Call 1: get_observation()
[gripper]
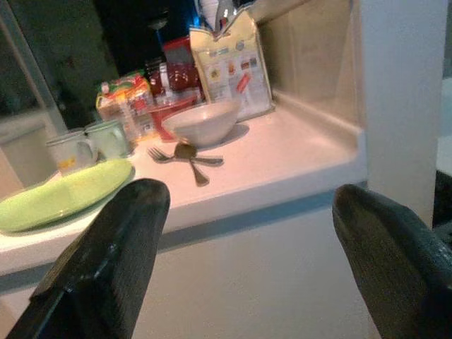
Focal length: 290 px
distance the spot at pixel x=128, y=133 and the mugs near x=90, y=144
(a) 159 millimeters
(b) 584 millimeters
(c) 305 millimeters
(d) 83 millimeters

(a) 159 millimeters

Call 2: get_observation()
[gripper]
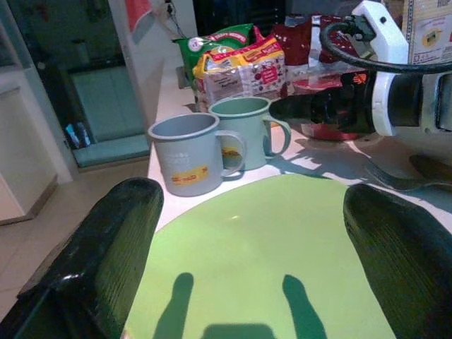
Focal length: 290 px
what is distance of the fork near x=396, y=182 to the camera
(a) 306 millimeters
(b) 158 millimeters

(a) 306 millimeters

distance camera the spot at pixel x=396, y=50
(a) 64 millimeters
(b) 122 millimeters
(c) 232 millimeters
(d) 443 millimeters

(c) 232 millimeters

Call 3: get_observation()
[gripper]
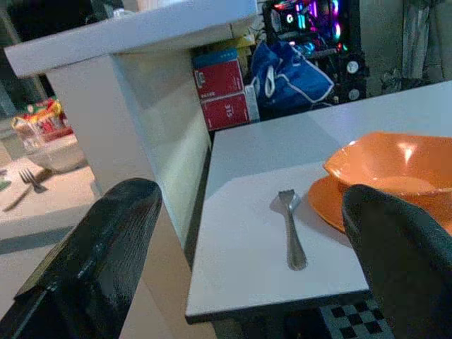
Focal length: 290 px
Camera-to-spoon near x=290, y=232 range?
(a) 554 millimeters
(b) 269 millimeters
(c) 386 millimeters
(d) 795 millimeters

(c) 386 millimeters

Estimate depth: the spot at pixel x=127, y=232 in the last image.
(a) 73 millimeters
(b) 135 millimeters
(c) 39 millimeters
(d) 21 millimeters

(a) 73 millimeters

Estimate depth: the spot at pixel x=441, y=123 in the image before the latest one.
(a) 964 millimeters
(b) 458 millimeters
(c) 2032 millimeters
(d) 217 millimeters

(d) 217 millimeters

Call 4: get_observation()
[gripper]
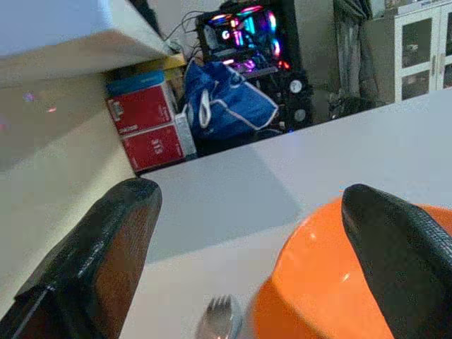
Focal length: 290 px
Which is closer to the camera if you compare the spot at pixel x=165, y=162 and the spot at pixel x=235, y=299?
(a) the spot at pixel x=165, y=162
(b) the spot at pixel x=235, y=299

(b) the spot at pixel x=235, y=299

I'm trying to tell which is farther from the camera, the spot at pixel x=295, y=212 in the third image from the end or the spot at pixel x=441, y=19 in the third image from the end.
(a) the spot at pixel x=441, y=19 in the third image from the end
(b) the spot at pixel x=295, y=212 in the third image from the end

(a) the spot at pixel x=441, y=19 in the third image from the end

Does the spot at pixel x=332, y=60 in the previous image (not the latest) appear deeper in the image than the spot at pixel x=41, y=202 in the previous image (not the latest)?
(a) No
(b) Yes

(b) Yes

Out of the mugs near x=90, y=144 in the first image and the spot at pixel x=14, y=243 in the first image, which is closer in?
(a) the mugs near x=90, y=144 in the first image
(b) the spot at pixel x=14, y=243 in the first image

(b) the spot at pixel x=14, y=243 in the first image

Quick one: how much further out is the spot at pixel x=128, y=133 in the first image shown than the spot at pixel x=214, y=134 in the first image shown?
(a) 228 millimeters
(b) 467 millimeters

(a) 228 millimeters

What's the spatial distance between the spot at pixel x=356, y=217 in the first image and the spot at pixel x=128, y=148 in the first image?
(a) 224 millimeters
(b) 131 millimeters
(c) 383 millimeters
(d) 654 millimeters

(d) 654 millimeters

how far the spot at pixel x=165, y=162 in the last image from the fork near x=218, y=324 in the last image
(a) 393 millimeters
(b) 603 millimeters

(b) 603 millimeters

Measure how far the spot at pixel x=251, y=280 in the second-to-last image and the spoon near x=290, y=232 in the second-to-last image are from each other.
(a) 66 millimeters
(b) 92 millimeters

(b) 92 millimeters

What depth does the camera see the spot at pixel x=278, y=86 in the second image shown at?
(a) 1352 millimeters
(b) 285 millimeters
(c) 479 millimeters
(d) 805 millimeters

(c) 479 millimeters

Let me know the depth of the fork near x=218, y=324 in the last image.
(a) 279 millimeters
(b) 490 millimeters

(a) 279 millimeters

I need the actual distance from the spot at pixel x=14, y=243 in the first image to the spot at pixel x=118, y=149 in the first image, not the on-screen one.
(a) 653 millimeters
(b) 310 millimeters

(b) 310 millimeters

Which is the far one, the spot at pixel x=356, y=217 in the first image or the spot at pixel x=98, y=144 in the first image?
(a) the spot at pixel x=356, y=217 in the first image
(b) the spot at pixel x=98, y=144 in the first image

(b) the spot at pixel x=98, y=144 in the first image

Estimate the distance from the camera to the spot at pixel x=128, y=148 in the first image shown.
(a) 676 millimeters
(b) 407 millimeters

(a) 676 millimeters

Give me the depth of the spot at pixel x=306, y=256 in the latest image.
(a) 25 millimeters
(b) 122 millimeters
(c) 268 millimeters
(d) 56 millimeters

(c) 268 millimeters

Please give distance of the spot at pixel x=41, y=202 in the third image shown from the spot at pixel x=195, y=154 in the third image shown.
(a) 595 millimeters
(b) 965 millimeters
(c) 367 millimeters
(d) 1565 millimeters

(c) 367 millimeters

